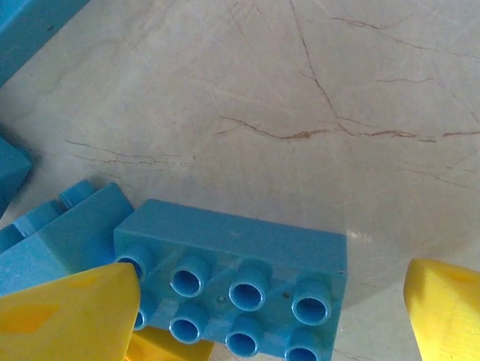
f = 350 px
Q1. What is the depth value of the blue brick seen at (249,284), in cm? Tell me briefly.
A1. Approximately 9.2 centimeters.

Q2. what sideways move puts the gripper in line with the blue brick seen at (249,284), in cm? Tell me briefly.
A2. 0.5 centimeters to the left to line up with the blue brick seen at (249,284).

